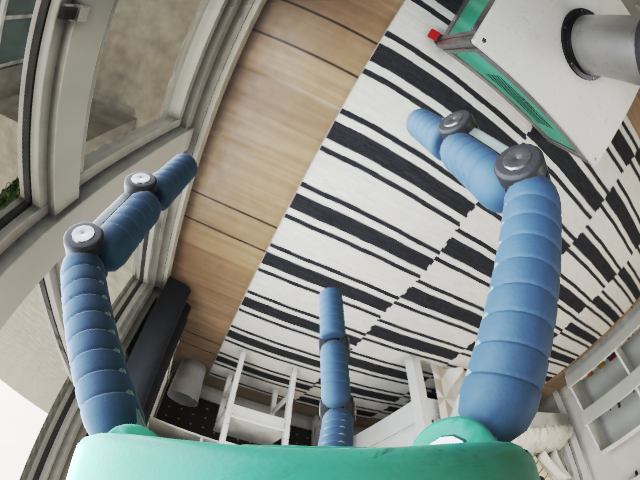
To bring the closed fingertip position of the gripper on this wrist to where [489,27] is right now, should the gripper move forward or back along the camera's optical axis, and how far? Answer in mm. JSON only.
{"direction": "forward", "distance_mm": 311}

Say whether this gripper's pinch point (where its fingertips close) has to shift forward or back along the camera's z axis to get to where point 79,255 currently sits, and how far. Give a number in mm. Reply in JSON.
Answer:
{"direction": "back", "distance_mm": 93}

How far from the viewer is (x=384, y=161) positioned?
0.994 m

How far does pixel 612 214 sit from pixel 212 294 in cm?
206.1

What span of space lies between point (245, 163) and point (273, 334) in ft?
2.954

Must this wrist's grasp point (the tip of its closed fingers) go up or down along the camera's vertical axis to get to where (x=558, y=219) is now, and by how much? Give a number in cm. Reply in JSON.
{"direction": "down", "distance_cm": 1.6}

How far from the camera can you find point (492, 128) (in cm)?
89.7

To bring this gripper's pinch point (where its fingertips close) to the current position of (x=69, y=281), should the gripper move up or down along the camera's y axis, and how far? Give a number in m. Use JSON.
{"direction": "down", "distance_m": 0.033}

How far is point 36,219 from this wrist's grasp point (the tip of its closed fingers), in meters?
0.487

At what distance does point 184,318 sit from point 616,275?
2.502 m

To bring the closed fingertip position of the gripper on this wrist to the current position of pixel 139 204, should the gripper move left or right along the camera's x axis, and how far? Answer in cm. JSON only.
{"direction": "left", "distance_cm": 6.3}

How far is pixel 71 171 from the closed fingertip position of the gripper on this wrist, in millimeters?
470

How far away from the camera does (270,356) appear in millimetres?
1623

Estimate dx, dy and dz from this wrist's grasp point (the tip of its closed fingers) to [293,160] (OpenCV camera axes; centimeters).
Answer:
(-8.5, -25.0, 84.6)

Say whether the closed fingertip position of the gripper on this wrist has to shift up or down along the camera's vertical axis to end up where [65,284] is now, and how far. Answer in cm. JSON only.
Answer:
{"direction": "down", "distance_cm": 3.4}

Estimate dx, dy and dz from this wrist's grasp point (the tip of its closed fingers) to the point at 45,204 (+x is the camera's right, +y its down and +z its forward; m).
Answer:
(-0.448, -0.038, 0.190)

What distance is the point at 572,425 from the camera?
166.2cm

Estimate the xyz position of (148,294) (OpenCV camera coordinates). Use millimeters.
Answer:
(-775, 246, 1211)

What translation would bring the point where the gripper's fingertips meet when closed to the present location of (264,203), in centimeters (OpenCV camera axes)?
(-20.0, -11.4, 94.0)

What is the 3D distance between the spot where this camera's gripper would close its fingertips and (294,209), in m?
0.952
